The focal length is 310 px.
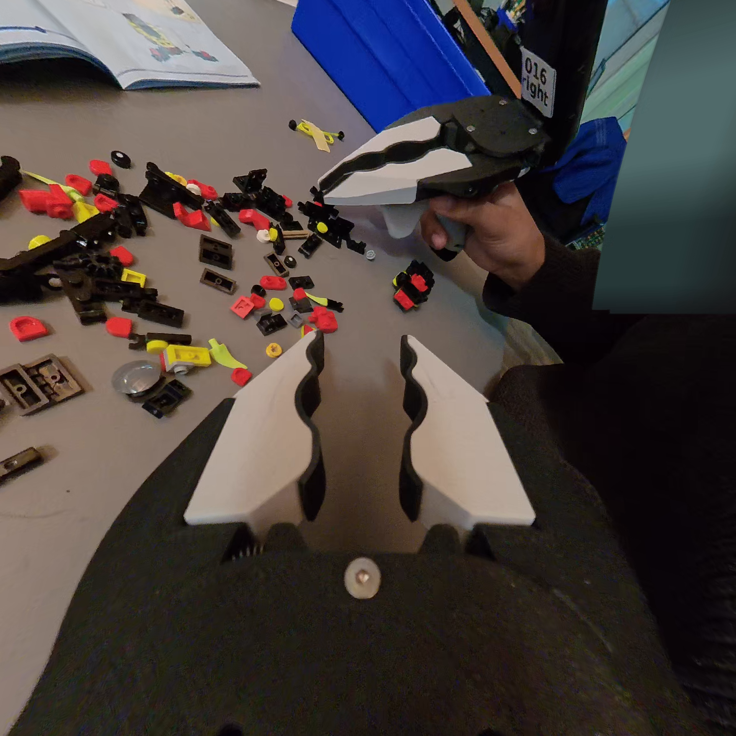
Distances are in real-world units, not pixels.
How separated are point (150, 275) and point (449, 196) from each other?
0.198 metres

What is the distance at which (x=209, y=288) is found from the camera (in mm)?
160

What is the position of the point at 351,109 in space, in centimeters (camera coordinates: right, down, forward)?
(-2.0, -31.4, 37.5)

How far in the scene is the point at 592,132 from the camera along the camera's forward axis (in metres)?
1.385

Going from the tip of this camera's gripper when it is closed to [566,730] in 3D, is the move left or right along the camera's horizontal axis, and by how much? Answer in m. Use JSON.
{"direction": "right", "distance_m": 0.024}

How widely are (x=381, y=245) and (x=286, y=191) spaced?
94mm

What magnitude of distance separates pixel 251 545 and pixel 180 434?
0.267 ft

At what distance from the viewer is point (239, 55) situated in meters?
0.270

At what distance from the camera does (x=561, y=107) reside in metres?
0.204

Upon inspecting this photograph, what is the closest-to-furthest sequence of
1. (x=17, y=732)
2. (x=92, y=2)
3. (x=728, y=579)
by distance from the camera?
(x=17, y=732) < (x=728, y=579) < (x=92, y=2)

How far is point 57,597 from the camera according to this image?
0.089 metres

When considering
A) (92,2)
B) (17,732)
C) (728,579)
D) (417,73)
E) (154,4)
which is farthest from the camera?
(417,73)

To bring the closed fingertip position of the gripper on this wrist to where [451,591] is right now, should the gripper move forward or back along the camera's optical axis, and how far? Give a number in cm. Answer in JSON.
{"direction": "back", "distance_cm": 10.4}

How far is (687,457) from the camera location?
0.477 ft

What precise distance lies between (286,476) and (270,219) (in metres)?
0.192

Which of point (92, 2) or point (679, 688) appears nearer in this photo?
point (679, 688)

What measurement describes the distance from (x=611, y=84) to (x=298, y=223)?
19.880ft

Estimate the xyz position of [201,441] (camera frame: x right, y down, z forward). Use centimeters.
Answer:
(-4.3, 1.9, 8.0)

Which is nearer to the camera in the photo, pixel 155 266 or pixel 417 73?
pixel 155 266

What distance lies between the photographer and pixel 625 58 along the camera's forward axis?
388.8 centimetres

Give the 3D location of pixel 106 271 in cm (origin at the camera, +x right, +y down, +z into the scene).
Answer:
(-10.6, -3.9, 12.6)

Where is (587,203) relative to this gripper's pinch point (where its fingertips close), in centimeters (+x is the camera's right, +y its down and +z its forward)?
(107.3, -78.7, 135.4)

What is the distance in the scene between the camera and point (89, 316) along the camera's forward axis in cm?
11.8

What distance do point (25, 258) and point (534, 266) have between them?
340 millimetres

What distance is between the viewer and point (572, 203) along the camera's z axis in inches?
59.24

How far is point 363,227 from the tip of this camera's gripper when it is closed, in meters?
0.171

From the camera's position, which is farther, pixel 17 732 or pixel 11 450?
pixel 11 450
